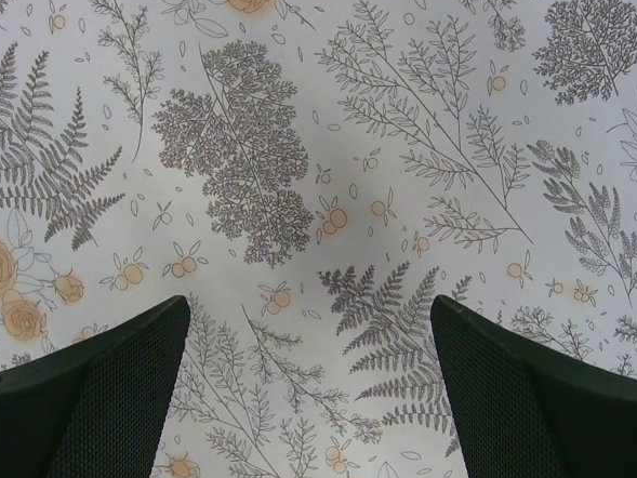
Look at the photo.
Roughly how much farther back than the point at (x=122, y=344) is the point at (x=420, y=311) in cm? Don't use digits. -> sixteen centimetres
How far apart, point to point, are the point at (x=387, y=49) and the point at (x=122, y=344) in cm? Don't use digits. -> twenty-one centimetres
What's the camera's distance to the point at (x=18, y=276) in cm? Don't use digits. -> twenty-seven centimetres
If I'm looking through this camera, how far away is the point at (x=121, y=75) in cm? Don't use digits. -> twenty-five centimetres
